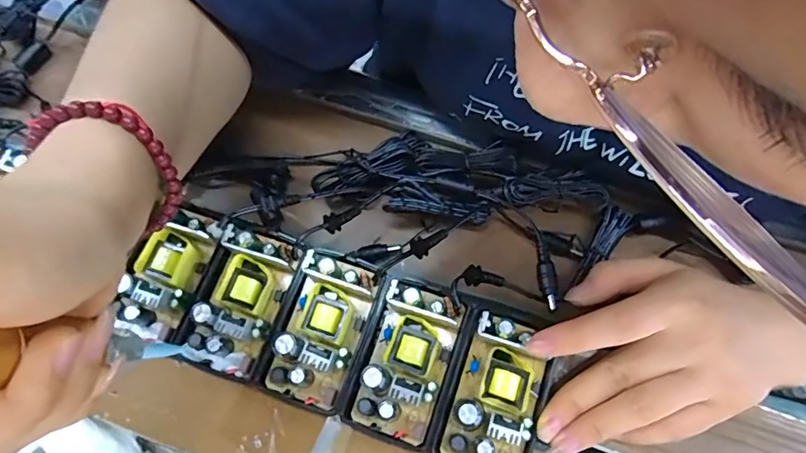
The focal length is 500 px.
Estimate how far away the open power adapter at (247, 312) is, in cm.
27.4
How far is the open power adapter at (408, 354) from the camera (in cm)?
26.1
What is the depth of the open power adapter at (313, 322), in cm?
26.7
